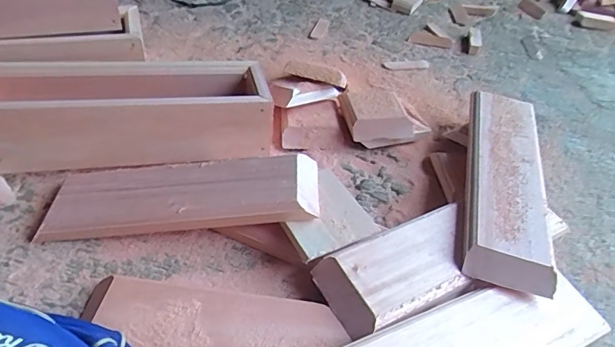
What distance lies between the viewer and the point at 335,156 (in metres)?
0.810

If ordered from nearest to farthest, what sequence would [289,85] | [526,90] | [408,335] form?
[408,335], [289,85], [526,90]

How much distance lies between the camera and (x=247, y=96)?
71.7 centimetres

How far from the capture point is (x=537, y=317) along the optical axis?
0.549 m

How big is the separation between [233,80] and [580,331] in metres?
0.621

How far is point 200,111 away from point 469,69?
0.687m

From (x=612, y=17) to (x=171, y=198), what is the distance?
1358 mm

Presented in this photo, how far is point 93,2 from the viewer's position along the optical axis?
31.99 inches

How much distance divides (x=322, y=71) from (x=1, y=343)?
653 mm

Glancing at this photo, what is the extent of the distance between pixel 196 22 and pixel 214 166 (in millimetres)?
632

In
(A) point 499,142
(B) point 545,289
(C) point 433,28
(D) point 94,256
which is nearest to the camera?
(B) point 545,289

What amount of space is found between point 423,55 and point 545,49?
34.4cm

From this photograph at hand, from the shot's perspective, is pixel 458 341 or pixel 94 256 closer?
pixel 458 341

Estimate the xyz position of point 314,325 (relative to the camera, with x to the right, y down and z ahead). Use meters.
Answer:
(0.008, 0.177, 0.533)

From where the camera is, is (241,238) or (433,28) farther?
(433,28)

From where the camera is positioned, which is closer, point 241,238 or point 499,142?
point 241,238

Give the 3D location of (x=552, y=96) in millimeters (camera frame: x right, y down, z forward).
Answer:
(545, -170, 1020)

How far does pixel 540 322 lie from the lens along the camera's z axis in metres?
0.545

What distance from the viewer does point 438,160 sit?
790 mm

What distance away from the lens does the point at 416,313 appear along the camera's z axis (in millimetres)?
528

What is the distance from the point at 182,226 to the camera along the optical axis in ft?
1.995

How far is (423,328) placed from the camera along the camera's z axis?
513 millimetres

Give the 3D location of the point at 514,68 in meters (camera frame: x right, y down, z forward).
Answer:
(0.499, -0.254, 1.108)
